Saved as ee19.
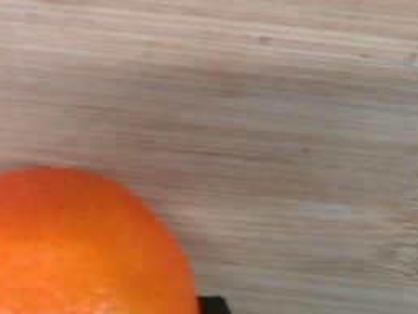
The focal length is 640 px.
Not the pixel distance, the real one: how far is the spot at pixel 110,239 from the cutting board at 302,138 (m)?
0.060 m

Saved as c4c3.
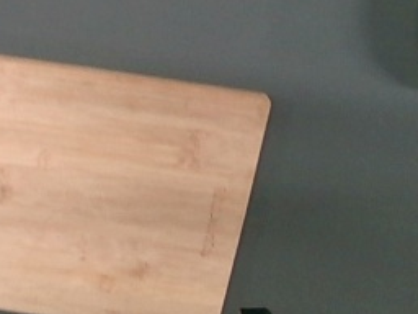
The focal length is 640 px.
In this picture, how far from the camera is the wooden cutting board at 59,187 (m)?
0.540 m

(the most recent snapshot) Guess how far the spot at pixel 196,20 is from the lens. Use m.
0.516 m

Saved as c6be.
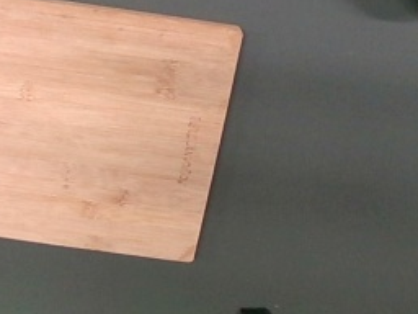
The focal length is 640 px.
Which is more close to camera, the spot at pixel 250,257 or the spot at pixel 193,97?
the spot at pixel 193,97

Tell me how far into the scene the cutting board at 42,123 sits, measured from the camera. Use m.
0.564 m

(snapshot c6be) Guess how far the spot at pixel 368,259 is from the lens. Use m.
0.677 m

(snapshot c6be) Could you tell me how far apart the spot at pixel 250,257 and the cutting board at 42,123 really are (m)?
0.250 m

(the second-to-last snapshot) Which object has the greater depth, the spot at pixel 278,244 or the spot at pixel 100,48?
the spot at pixel 278,244

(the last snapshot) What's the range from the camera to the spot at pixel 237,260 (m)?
0.661 m

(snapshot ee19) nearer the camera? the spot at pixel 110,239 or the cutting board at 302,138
the spot at pixel 110,239

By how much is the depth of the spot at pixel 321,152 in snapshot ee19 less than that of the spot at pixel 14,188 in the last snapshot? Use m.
0.425 m

